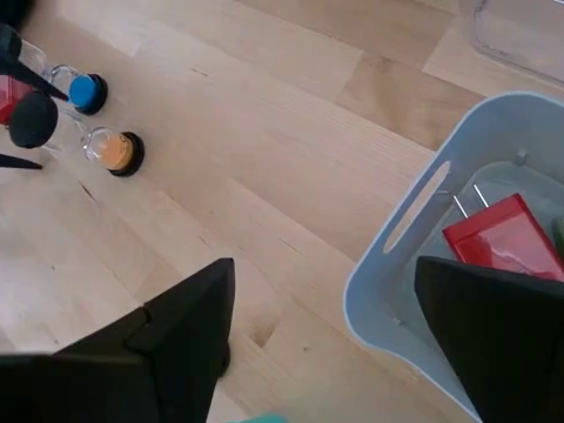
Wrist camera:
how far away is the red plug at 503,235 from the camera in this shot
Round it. 8 inches
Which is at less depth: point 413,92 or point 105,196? point 413,92
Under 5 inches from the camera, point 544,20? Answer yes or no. no
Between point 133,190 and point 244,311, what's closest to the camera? point 244,311
